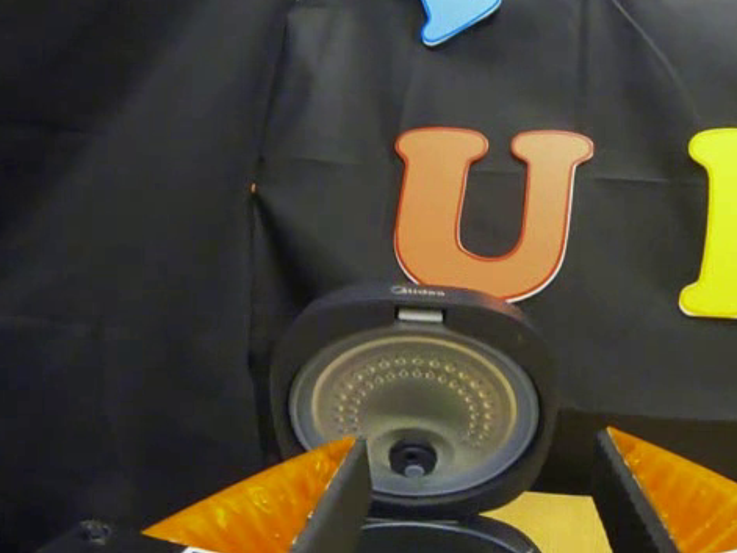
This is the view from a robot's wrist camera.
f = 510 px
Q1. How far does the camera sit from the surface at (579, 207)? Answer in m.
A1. 0.618 m

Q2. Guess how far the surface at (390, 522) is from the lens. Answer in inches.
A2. 15.4 in

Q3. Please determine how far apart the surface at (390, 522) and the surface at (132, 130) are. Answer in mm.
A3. 744 mm

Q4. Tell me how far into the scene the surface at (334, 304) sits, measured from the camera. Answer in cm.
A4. 32.3 cm

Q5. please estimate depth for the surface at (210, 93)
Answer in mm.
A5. 803 mm

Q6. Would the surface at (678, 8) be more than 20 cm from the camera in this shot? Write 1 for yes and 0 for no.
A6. 1

